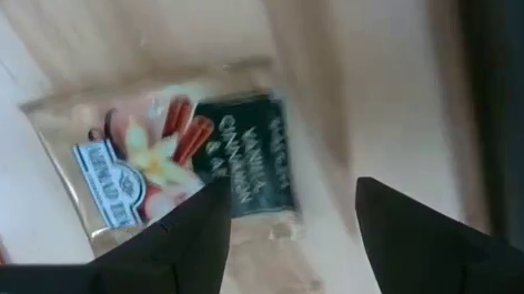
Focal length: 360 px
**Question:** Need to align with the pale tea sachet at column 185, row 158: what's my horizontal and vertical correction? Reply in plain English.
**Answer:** The gripper is lined up with the pale tea sachet at column 185, row 158 once it moves 0.035 meters left and 0.005 meters up.

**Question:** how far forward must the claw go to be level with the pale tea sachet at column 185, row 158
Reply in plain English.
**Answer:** For the fingertips to be even with the pale tea sachet at column 185, row 158, the arm must advance 0.011 meters.

